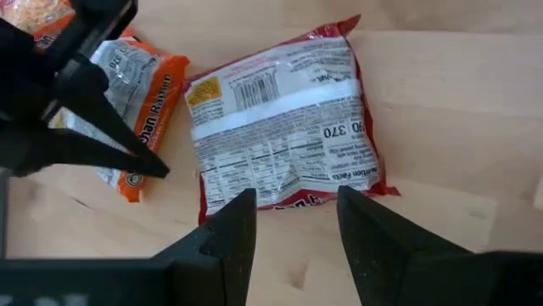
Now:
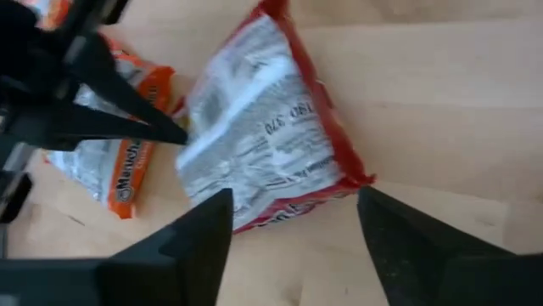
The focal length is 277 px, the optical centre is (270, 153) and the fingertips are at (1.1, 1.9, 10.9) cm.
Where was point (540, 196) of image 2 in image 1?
[526, 195]
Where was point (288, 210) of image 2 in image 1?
[307, 200]
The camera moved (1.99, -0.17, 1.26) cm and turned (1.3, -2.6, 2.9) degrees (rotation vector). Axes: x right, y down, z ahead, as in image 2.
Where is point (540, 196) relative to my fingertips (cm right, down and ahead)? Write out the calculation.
Match in image 1: (526, 195)
Lens distortion: small, but there's too little parallax to triangulate reliably
Depth by eye ~ 13.1 cm
Right of the camera = (x - centre x) * depth / focal length = (540 - 270) * 13.1 / 277 = 12.8 cm
Down from the camera = (y - centre y) * depth / focal length = (196 - 153) * 13.1 / 277 = 2.0 cm
From the fingertips = (right, down, depth) - fingertips = (12.8, 2.0, 13.1) - (1.1, 1.9, 10.9) = (11.7, 0.1, 2.2) cm
Between the fingers? no
